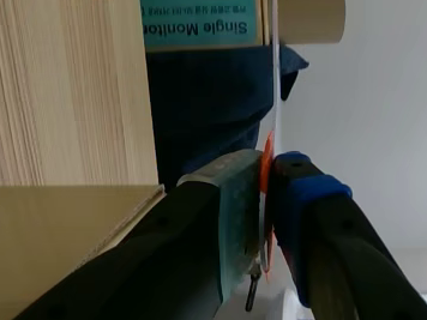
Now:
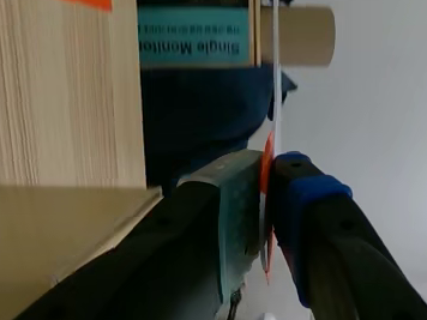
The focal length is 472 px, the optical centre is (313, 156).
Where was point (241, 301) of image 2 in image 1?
[261, 276]
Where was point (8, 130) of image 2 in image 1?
[9, 126]
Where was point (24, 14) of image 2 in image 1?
[18, 5]
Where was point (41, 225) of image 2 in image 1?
[38, 232]
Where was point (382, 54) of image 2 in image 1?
[395, 26]
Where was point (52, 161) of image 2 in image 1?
[57, 155]
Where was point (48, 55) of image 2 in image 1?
[46, 46]
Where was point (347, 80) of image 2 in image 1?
[360, 54]
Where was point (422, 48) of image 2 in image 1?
out of view
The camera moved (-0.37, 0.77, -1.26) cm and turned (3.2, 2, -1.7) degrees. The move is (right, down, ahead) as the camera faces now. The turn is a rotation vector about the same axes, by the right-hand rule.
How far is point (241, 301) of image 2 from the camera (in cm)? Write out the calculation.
Same point in image 1: (261, 276)
Lens distortion: small
Corrected for the turn = (261, 276) rotated by (-3.2, -2, 1.7) degrees = (239, 303)
Parallax in x = 239 - 241 = -2 px, too small to triangulate
Estimated depth ≈ 260.9 cm
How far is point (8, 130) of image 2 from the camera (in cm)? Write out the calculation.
Same point in image 1: (9, 126)
Lens distortion: too large to triangulate
Estimated depth ≈ 26.7 cm
